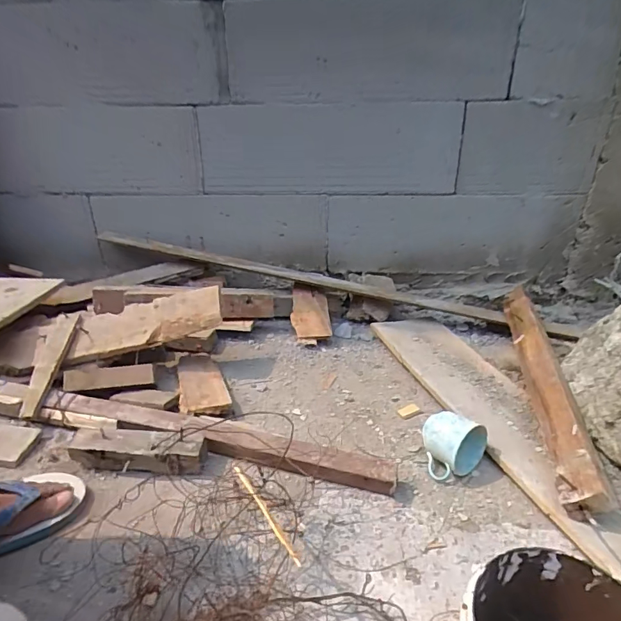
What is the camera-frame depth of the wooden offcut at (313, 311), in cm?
104.7
